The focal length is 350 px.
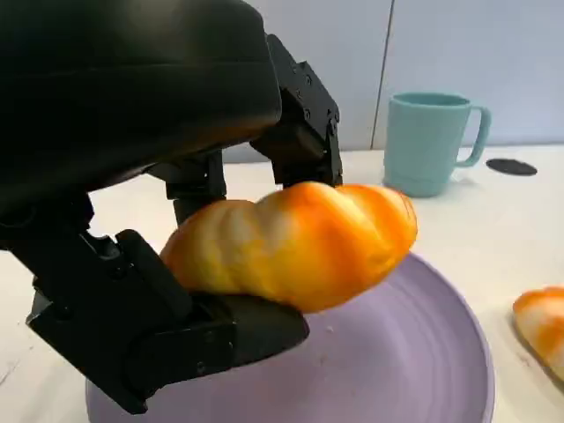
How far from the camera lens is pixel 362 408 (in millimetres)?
163

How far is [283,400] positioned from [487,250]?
0.205m

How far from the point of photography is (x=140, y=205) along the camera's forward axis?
34.3cm

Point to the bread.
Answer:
(300,242)

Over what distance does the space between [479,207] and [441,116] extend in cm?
10.0

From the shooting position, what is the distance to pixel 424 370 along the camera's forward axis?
175 mm

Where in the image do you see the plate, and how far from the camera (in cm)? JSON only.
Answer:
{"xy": [423, 371], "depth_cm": 17.4}

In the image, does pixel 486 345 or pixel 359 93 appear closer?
pixel 486 345

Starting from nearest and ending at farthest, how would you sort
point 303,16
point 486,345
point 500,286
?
point 486,345 → point 500,286 → point 303,16

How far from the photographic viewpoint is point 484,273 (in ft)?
0.826

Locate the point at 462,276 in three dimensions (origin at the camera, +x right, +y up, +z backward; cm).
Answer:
(12.7, -4.6, -25.0)

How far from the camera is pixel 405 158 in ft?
1.116

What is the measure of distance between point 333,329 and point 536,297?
117 mm

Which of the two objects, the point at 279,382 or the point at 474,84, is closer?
the point at 279,382

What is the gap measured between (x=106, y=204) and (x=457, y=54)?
428 millimetres

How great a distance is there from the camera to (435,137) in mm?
317

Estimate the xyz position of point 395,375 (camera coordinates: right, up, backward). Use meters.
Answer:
(0.055, -0.084, -0.176)

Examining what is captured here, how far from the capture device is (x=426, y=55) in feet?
1.338

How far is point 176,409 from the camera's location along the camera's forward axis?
162 mm
